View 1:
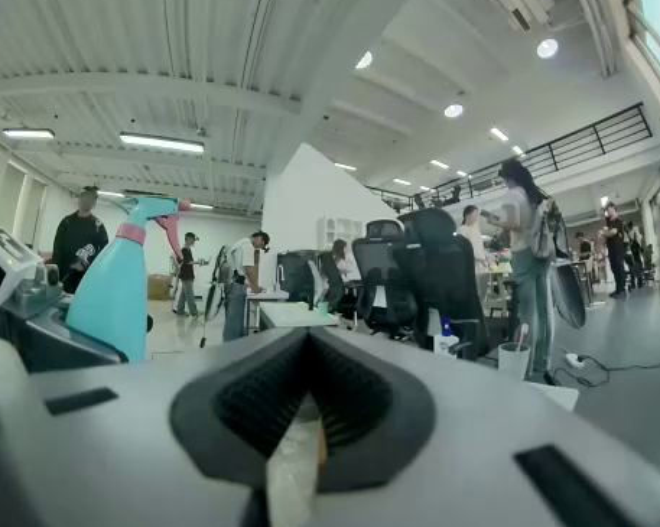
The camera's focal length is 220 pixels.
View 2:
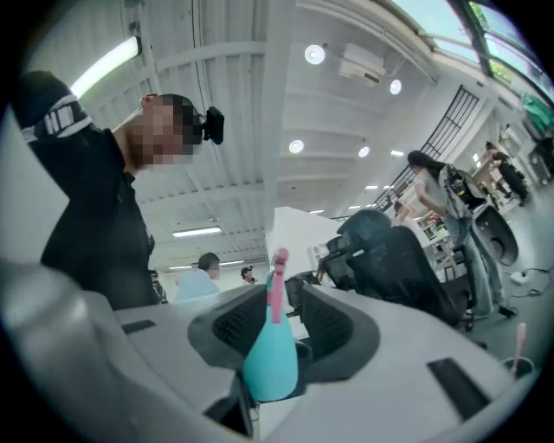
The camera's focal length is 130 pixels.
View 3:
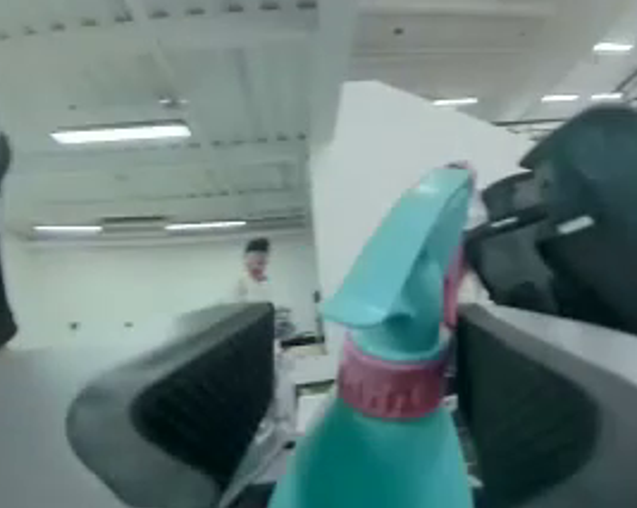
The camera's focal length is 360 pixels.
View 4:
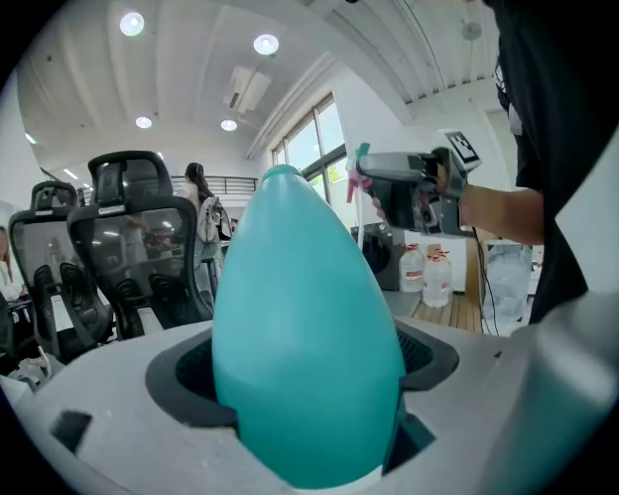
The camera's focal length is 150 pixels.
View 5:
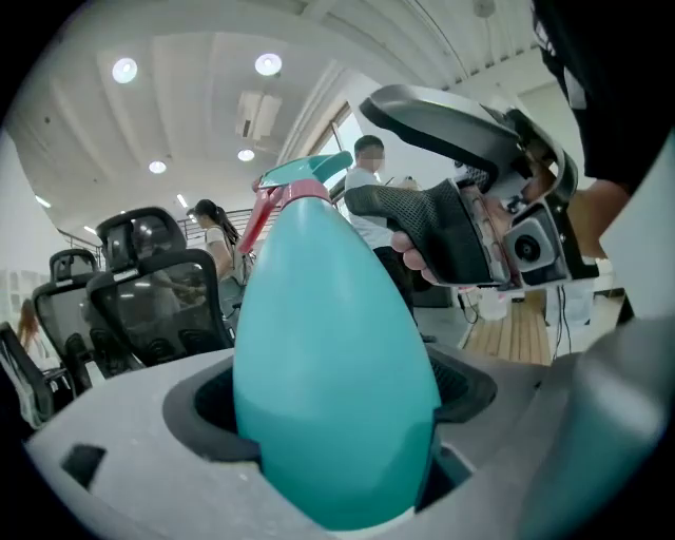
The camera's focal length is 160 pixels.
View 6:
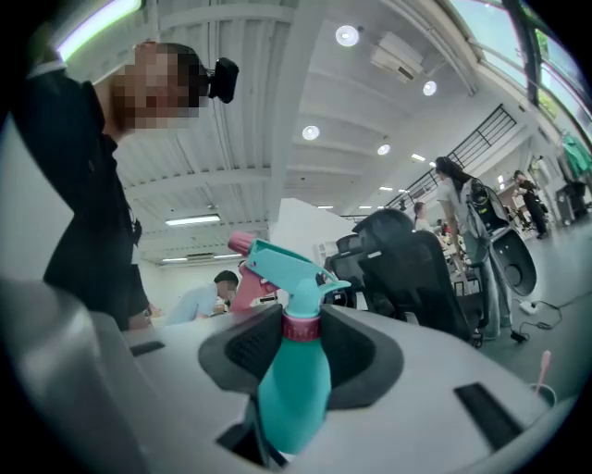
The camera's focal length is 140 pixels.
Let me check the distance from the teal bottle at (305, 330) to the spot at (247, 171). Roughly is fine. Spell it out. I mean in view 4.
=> six hundred fifty-nine centimetres
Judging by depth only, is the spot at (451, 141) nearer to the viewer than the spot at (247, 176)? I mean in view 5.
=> yes
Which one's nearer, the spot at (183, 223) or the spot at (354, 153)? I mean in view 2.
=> the spot at (183, 223)
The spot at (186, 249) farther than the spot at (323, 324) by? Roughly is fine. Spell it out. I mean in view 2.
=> three hundred ninety-seven centimetres
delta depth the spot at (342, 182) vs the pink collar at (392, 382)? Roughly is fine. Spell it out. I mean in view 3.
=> three hundred thirty-five centimetres
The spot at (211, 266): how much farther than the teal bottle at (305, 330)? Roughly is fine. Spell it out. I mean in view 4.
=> seventy-six centimetres
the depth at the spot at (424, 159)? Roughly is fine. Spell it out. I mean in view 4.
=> fourteen centimetres
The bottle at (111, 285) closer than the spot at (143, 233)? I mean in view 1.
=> yes
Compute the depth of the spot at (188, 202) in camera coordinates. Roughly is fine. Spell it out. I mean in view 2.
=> two hundred four centimetres
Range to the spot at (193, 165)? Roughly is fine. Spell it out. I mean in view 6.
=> one hundred fifty-nine centimetres
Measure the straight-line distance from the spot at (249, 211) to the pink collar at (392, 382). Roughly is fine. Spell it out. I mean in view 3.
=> five hundred thirty centimetres
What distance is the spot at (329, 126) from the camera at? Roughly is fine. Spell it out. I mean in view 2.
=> three hundred seventy-eight centimetres
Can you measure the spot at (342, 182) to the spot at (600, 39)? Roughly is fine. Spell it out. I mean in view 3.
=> five hundred seventy-nine centimetres
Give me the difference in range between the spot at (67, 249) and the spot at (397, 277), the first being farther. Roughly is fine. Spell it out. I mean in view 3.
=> five hundred fifty-one centimetres
